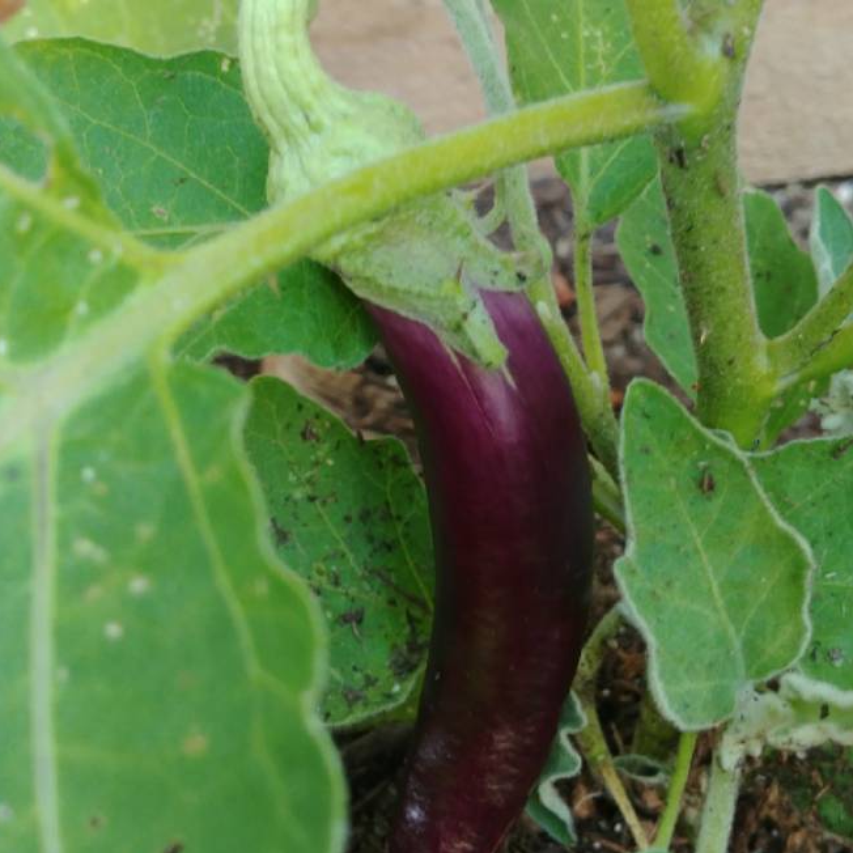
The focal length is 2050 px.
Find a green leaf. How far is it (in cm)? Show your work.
Pixel: (185, 185)
Opposite edges: (47, 43), (353, 361)
Apparent size = sqrt((353 - 47)**2 + (361 - 43)**2) = 441 px
Physical size ~ 10.4 cm
Depth = focal length * physical size / apparent size = 2050 * 10.4 / 441 = 48.3 cm
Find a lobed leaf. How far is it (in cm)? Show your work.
Pixel: (349, 543)
Opposite edges: (289, 386), (399, 703)
Apparent size = sqrt((399 - 289)**2 + (703 - 386)**2) = 336 px
Physical size ~ 8.6 cm
Depth = focal length * physical size / apparent size = 2050 * 8.6 / 336 = 52.5 cm
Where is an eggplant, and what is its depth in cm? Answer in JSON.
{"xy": [491, 590], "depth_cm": 48.4}
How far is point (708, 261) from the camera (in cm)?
45.6
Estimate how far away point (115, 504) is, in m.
0.372
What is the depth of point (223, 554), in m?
0.361
